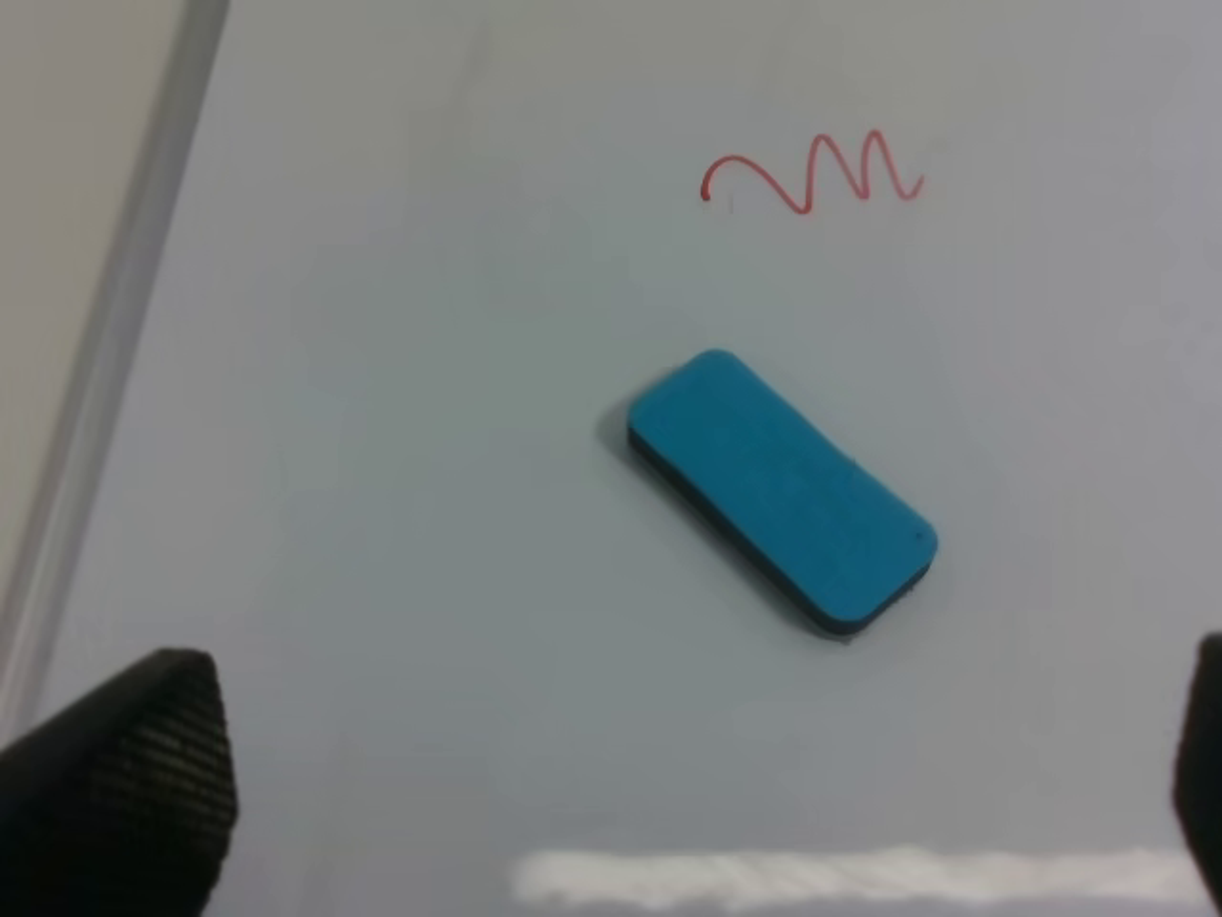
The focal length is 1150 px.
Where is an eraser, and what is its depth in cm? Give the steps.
Position in the image: (842, 545)
Opposite edges: (667, 378), (897, 597)
Apparent size = √((897 - 667)² + (597 - 378)²) = 318 px
True size ≈ 10.9 cm
Depth = focal length · true size / apparent size = 1150 · 10.9 / 318 = 39.4 cm
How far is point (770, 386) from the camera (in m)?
0.422
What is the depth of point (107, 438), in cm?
39.5
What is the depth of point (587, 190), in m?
0.471
